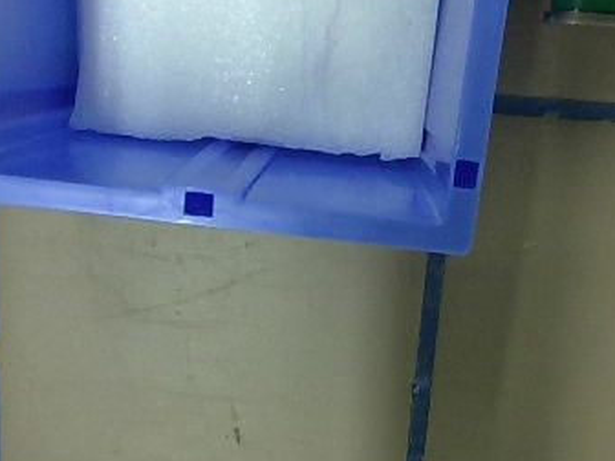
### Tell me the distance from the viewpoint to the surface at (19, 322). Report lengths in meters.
0.470

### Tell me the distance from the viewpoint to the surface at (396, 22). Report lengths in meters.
0.397

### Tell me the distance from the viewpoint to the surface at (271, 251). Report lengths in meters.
0.455

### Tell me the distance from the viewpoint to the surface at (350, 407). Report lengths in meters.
0.472

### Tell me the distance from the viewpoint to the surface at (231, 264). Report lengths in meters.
0.458

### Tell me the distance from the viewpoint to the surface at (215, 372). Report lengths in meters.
0.471

